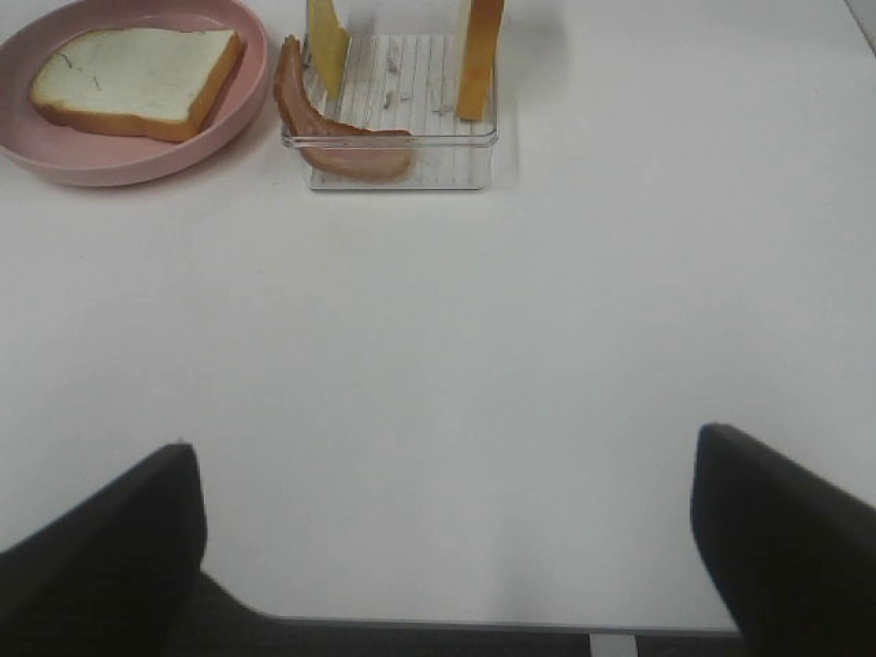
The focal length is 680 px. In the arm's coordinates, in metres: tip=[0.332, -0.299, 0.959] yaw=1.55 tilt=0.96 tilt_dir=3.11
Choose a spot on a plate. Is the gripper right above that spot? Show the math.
Plate: at (69, 156)
Spot straight below the gripper: (418, 653)
Offset right in the picture: about -0.235 m
Offset up in the picture: about 0.302 m
Picture right, in the arm's axes = (cos(yaw), sin(yaw)) = (cos(1.55), sin(1.55)) = (0.021, 1.000)
Picture up, in the arm's axes = (-sin(yaw), cos(yaw)) = (-1.000, 0.021)
Move = offset right * picture right + offset up * picture up = -0.235 * (0.021, 1.000) + 0.302 * (-1.000, 0.021) = (-0.307, -0.229) m
New position = tip + move = (0.332, -0.299) + (-0.307, -0.229) = (0.025, -0.528) m
Length of the move = sqrt((-0.307)^2 + (-0.229)^2) = 0.383 m
Lined up (within 0.02 m)? 0.383 >= 0.02, so no
